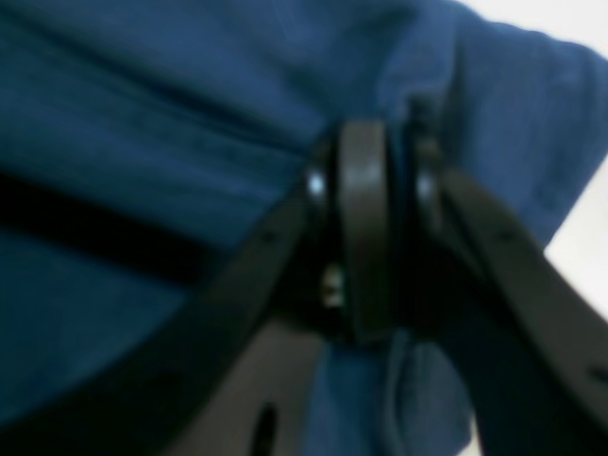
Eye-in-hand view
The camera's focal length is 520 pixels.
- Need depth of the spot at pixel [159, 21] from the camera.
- approximately 0.136 metres
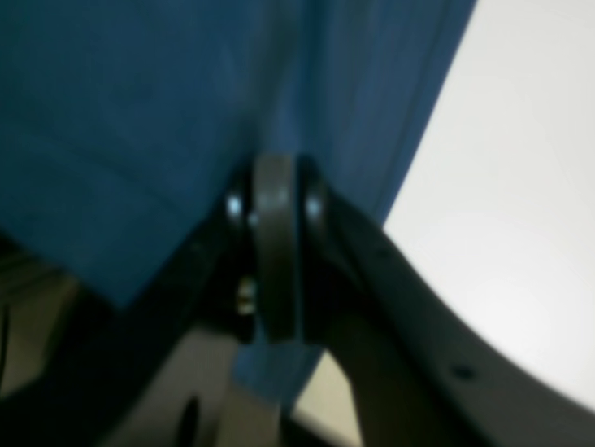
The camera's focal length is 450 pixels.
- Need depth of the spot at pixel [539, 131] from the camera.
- approximately 0.138 metres
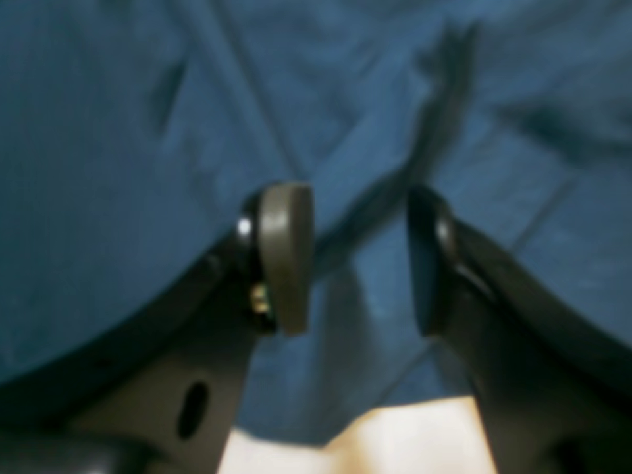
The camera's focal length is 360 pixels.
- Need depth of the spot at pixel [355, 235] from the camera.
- approximately 0.174 metres
